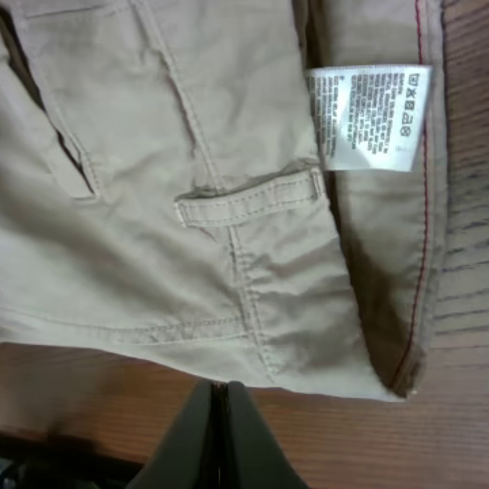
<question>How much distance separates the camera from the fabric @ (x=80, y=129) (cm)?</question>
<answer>Close to 17 centimeters.</answer>
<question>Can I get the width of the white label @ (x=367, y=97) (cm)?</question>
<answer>About 3 centimeters.</answer>
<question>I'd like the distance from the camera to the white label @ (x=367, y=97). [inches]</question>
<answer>That's 6 inches.</answer>
